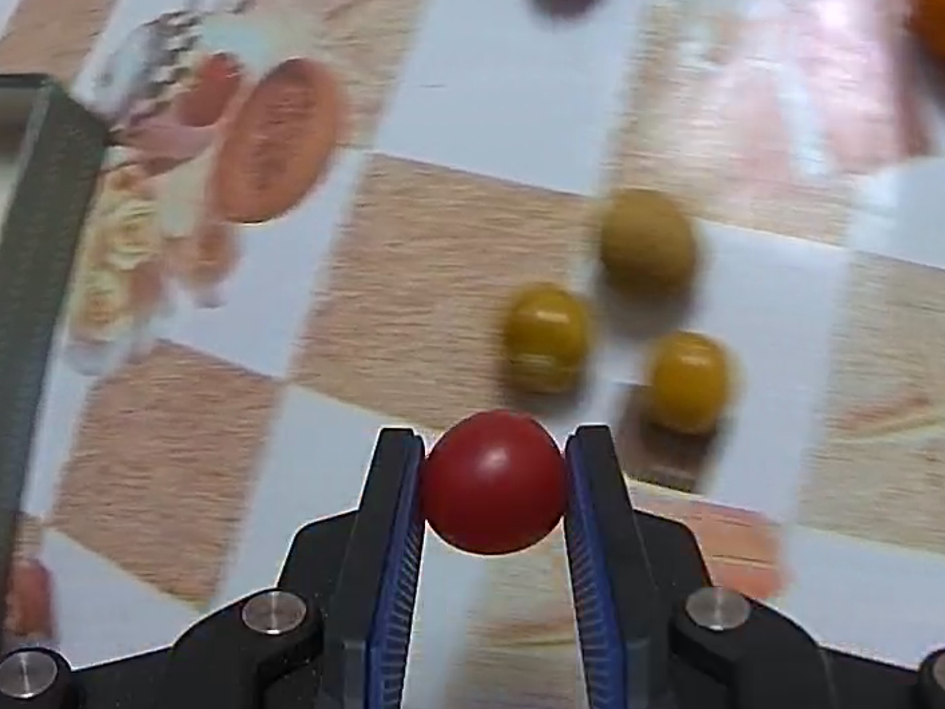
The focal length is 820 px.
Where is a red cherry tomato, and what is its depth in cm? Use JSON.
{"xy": [493, 483], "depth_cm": 11.3}
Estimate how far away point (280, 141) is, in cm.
23.3
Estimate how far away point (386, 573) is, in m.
0.083
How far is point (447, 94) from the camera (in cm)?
22.5
